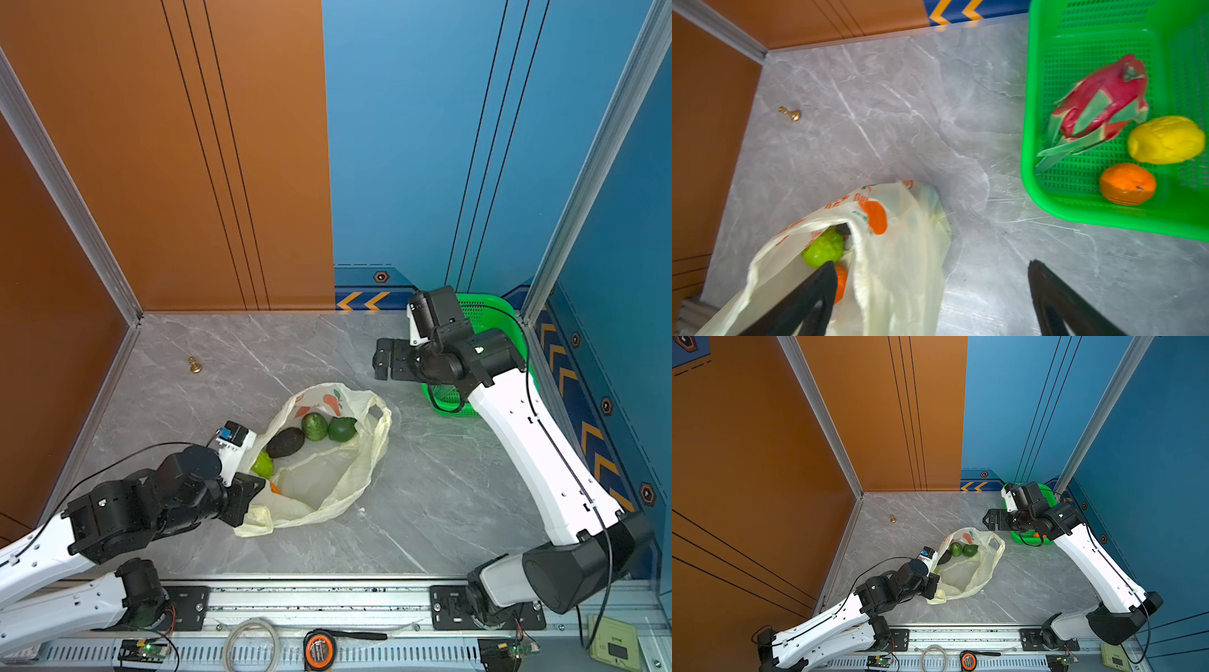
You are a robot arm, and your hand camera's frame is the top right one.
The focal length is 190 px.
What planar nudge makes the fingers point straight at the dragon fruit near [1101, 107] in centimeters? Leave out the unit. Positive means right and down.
(+23.1, -3.6)
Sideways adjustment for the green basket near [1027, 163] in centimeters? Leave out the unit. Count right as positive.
+13.6
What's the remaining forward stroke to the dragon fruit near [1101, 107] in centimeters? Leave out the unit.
19.7
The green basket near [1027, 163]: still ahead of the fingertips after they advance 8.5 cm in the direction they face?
Yes.
